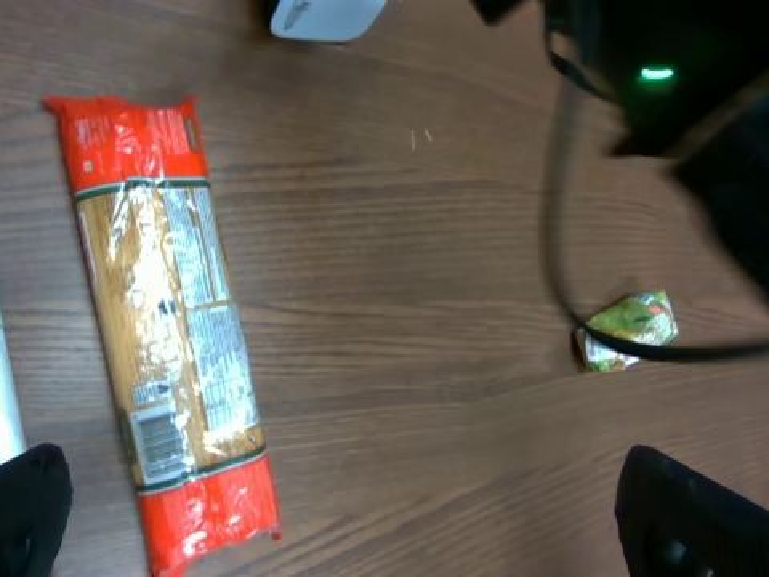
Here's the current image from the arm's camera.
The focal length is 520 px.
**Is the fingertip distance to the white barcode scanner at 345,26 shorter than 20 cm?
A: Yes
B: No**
B: No

